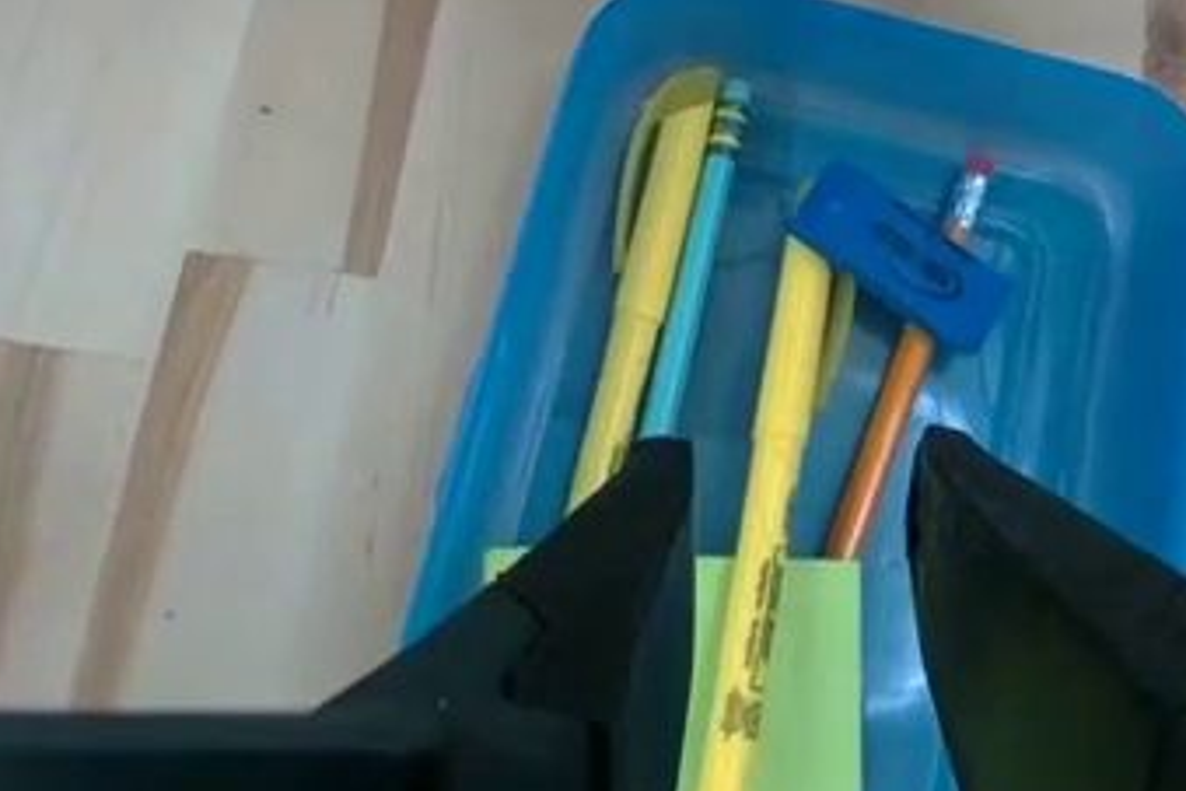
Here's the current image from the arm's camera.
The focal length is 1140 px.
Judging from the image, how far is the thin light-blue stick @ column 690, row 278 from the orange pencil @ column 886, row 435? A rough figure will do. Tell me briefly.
Approximately 6 cm.
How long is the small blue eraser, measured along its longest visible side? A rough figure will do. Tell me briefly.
It's 5 cm long.
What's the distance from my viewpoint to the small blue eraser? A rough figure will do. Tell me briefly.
25 cm, roughly.
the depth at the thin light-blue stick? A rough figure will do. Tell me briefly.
Its depth is about 26 cm.
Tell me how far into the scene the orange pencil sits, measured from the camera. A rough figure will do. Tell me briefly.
25 cm from the camera.
